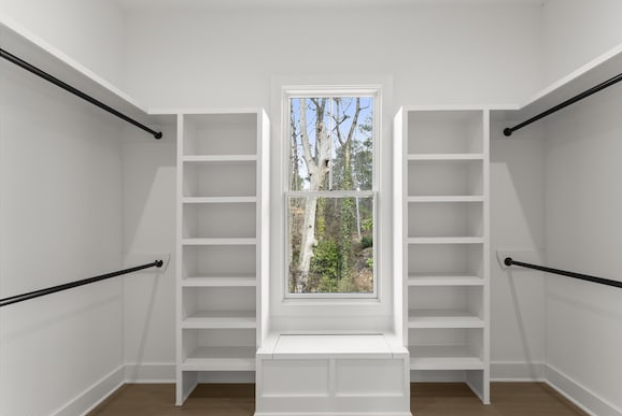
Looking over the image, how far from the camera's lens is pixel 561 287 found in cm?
292

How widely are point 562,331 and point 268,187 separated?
2.30m

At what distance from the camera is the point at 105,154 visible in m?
2.94

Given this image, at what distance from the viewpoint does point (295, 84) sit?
124 inches

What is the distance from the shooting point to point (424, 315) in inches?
116

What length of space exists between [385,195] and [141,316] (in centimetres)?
204

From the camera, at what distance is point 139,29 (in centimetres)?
323

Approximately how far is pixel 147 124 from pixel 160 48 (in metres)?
0.60

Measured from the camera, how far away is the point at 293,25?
10.5ft

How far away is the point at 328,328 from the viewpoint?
3.09 metres

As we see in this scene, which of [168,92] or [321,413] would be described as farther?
[168,92]

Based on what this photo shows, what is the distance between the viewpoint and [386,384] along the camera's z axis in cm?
259

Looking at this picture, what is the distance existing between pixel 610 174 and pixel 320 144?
189 cm

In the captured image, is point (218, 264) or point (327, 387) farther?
point (218, 264)

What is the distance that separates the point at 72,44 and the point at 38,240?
121cm

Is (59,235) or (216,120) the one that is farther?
(216,120)

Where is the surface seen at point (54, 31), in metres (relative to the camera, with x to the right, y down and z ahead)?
(-1.44, -0.99, 2.40)

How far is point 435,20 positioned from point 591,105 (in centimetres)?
124

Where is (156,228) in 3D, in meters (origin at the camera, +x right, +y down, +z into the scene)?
(-1.16, 0.15, 3.17)

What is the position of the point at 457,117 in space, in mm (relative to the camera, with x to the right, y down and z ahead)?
(1040, -640, 2976)

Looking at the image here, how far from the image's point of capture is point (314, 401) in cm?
259
